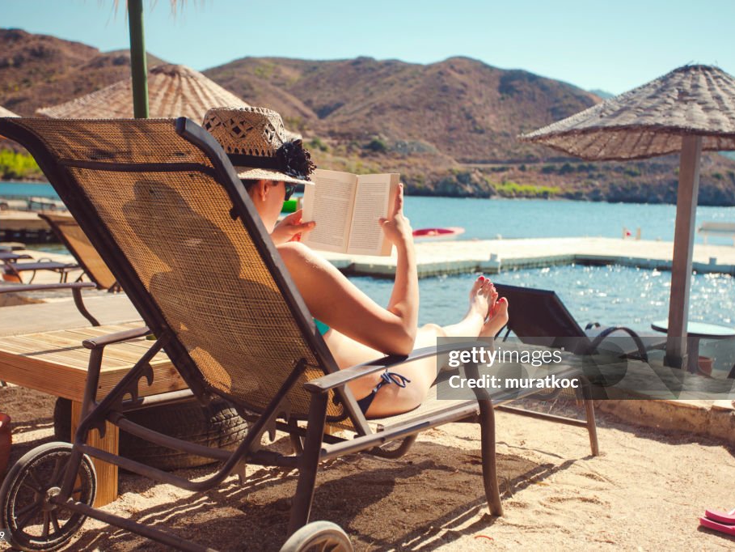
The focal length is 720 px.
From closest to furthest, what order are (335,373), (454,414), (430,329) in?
(335,373) < (454,414) < (430,329)

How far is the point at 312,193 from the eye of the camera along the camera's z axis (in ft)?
7.09

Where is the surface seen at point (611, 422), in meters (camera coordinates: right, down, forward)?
(1.26, 0.75, 3.73)

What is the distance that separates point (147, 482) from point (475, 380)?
1.25m

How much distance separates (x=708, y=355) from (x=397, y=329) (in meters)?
4.96

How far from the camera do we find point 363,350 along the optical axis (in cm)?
221

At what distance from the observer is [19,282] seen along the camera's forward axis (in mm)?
6535

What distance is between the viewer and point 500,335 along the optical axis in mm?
6505

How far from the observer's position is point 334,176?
2.15m

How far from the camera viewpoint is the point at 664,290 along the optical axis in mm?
13239

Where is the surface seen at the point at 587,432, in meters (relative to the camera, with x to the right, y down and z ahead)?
(1.06, 0.75, 3.49)

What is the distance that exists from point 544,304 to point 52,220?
384cm

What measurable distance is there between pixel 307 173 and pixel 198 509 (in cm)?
121

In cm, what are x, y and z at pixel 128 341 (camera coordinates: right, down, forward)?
(-98, 27, 293)

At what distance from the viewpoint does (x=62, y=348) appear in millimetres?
2572

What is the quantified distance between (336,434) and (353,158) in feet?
253

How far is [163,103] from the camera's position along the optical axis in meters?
7.16

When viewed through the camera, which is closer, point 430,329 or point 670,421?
point 430,329

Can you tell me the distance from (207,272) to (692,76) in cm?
424

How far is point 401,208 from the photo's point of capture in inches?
80.1

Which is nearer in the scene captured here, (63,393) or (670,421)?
(63,393)

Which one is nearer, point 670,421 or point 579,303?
point 670,421

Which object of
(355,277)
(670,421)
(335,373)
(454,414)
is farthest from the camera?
(355,277)
